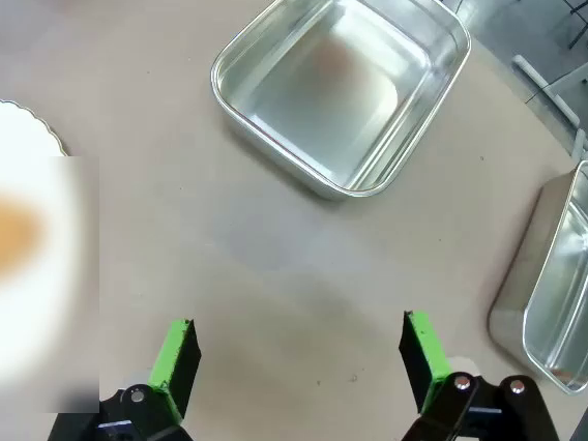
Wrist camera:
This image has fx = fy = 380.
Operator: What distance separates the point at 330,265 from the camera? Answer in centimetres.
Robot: Around 26 cm.
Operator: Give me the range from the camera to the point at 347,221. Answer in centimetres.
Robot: Around 26 cm.
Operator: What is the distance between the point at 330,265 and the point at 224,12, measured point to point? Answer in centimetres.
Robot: Around 22 cm.
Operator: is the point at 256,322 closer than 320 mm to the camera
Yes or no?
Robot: Yes.
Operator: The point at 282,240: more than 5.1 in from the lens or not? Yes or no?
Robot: Yes.
